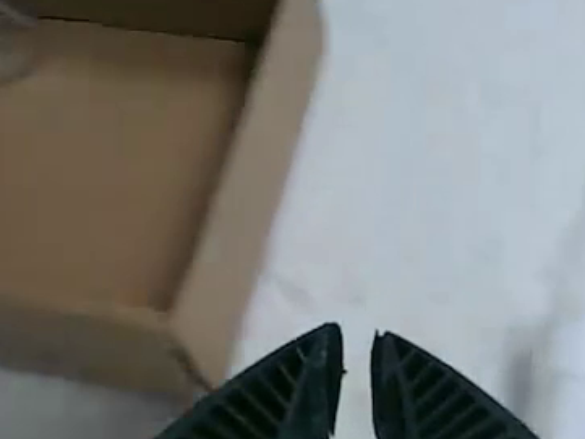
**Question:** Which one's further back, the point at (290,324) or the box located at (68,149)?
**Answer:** The box located at (68,149), I'd say.

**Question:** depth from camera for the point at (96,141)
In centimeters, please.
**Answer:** Around 28.9 cm.

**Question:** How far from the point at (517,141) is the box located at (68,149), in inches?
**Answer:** Somewhere around 6.6 in.

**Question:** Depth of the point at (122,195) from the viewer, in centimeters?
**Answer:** That's 27.1 cm.

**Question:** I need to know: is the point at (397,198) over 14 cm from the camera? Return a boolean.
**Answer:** True

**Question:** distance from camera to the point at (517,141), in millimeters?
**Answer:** The camera is 264 mm from the point at (517,141).

